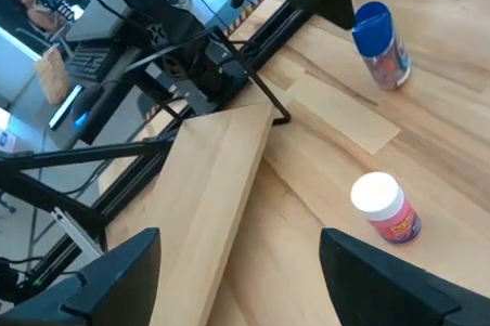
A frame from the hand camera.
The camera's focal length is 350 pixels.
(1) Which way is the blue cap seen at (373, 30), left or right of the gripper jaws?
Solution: Right.
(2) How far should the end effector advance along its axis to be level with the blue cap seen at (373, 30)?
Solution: ~307 mm.
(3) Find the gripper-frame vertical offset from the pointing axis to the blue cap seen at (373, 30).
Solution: Up by 74 mm.
